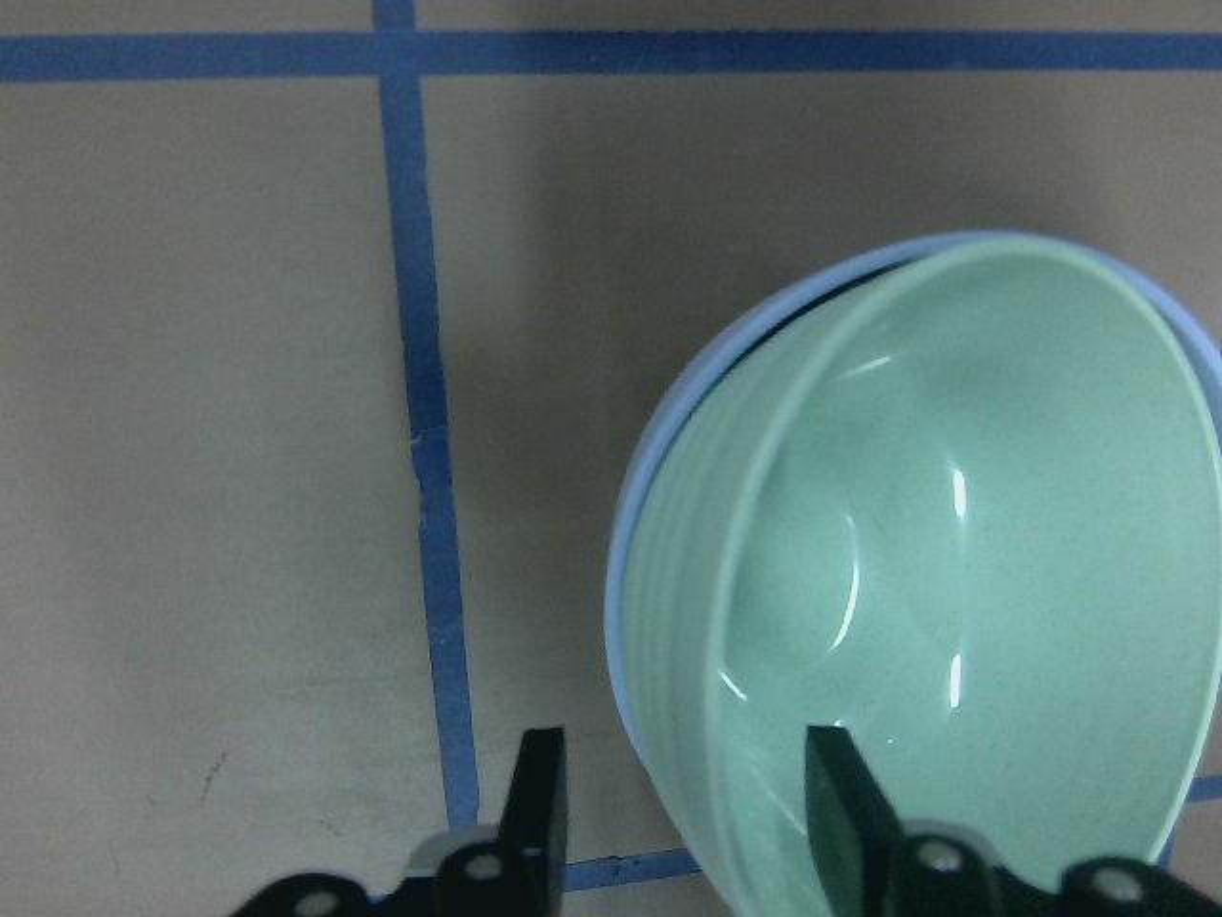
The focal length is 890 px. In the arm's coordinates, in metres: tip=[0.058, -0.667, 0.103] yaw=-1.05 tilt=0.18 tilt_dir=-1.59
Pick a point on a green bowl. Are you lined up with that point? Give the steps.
Green bowl: pixel (930, 526)
Spot straight below the gripper: (675, 757)
Gap right in the picture: about 0.086 m
Gap up in the picture: about 0.021 m
Picture right, in the arm's axes = (cos(yaw), sin(yaw)) = (cos(-1.05), sin(-1.05)) = (0.498, -0.867)
Picture up, in the arm's axes = (-sin(yaw), cos(yaw)) = (0.867, 0.498)
Move = gap right * picture right + gap up * picture up = 0.086 * (0.498, -0.867) + 0.021 * (0.867, 0.498) = (0.061, -0.064) m
Target = tip + move = (0.058, -0.667) + (0.061, -0.064) = (0.119, -0.731) m
Distance to move = sqrt(0.061^2 + (-0.064)^2) = 0.088 m
Lined up (within 0.02 m)? 0.088 >= 0.02, so no
